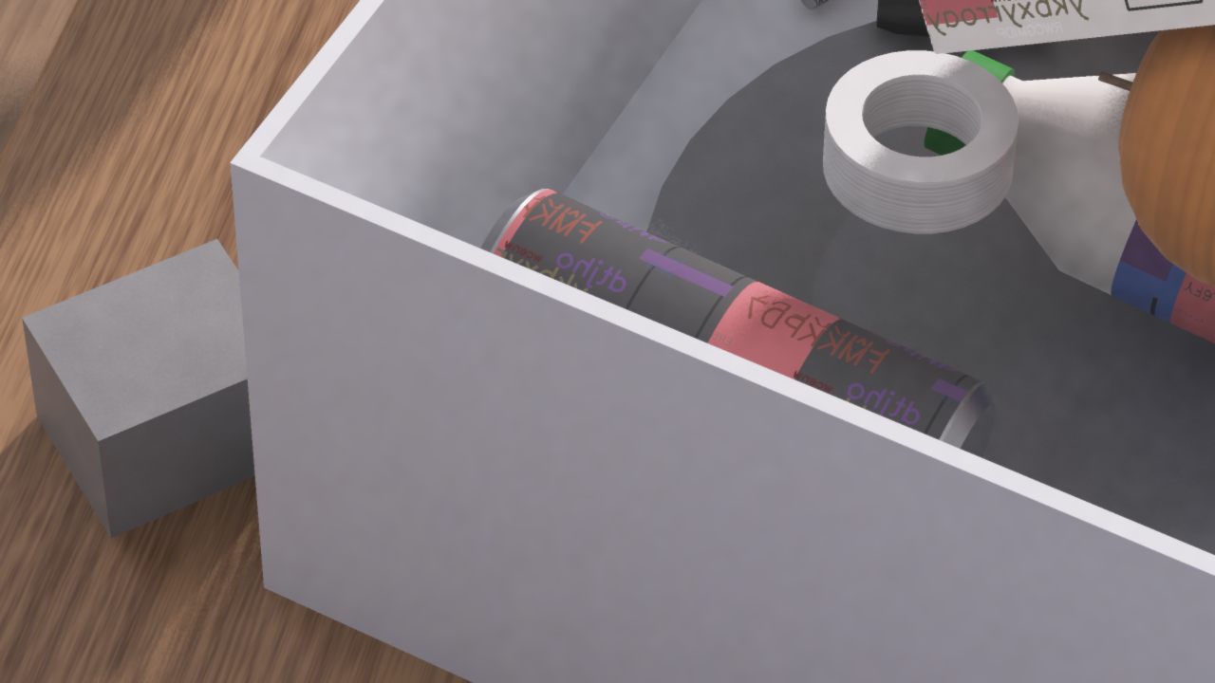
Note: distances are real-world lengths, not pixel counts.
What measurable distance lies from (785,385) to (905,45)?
301 mm

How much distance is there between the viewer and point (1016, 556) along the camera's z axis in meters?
0.837

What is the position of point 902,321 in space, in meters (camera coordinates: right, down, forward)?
(0.083, -0.006, 1.063)

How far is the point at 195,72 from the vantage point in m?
1.127

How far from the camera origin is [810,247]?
107.8 cm

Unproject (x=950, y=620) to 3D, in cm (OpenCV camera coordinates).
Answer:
(7.9, 6.4, 86.7)

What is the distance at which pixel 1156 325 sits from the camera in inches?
41.90

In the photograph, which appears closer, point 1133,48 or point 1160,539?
point 1160,539

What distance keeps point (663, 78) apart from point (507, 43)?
131mm

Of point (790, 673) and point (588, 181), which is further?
point (588, 181)

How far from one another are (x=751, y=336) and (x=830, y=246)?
0.140m

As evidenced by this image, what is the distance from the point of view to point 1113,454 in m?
1.034

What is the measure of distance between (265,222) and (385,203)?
83mm

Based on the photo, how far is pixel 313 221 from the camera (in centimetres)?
87.7

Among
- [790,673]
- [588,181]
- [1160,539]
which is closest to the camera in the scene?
[1160,539]

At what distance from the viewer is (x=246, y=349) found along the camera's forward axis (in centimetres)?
92.9

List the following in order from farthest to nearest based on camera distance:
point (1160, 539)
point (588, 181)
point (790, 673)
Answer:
point (588, 181) → point (790, 673) → point (1160, 539)

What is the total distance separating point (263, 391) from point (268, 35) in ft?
0.738

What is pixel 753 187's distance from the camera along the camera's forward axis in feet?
3.555

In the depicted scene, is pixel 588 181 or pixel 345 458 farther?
pixel 588 181

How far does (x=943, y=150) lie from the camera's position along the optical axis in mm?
1037

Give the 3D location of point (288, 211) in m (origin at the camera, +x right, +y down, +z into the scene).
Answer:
(-0.075, -0.030, 0.879)
